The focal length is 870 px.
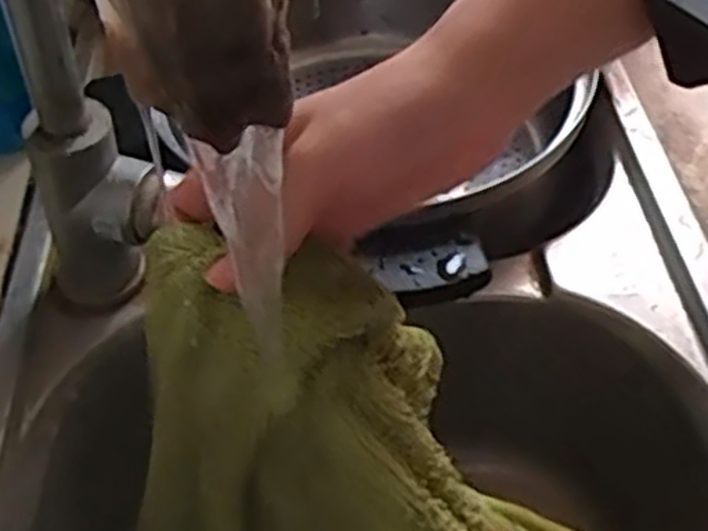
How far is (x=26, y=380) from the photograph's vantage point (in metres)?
0.451

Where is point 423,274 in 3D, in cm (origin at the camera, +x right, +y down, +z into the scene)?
(3.7, 0.4, 47.9)

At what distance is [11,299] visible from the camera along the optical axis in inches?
19.04

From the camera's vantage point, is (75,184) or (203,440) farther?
(75,184)

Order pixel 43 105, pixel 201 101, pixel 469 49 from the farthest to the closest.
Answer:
pixel 43 105
pixel 469 49
pixel 201 101

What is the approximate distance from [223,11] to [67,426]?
352 millimetres

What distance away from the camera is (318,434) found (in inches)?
11.72

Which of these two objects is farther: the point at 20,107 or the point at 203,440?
the point at 20,107

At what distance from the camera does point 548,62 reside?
1.025ft

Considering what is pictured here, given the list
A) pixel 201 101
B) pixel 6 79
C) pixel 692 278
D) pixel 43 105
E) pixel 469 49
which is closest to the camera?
pixel 201 101

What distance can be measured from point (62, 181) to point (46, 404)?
119mm

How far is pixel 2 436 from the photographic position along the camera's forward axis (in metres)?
0.422

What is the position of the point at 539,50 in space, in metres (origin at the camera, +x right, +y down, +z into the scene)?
(0.065, -0.075, 0.308)

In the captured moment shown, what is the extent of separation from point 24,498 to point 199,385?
0.170 meters

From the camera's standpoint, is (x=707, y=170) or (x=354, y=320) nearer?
(x=354, y=320)

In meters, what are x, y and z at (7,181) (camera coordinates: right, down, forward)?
(-0.224, -0.054, 0.546)

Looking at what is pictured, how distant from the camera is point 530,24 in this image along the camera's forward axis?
300mm

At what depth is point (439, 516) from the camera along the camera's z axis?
0.301 metres

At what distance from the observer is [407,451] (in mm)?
307

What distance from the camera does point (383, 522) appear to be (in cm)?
30.2

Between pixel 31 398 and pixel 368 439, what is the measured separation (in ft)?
0.746

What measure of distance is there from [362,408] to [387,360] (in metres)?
0.028

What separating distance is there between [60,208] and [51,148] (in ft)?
0.114
